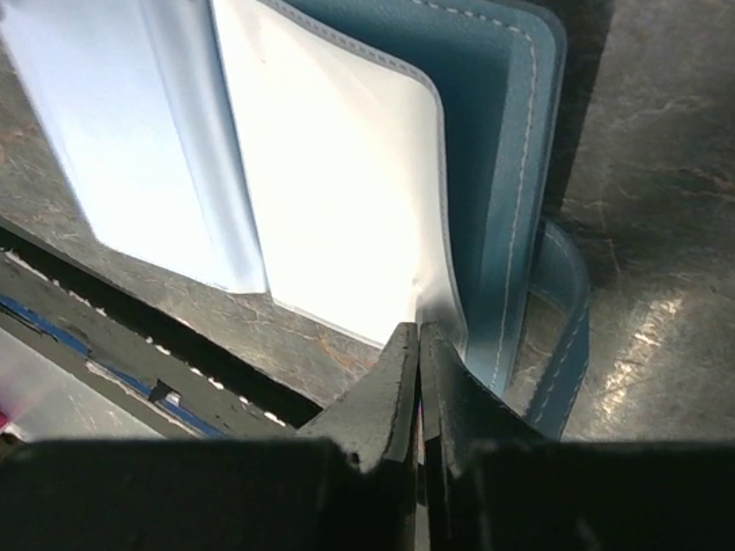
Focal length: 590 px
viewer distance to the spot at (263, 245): 164 millimetres.
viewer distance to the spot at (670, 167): 90 millimetres.
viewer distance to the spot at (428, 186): 113 millimetres.
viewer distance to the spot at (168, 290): 240 millimetres.
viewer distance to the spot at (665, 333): 112 millimetres.
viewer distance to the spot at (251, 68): 123 millimetres.
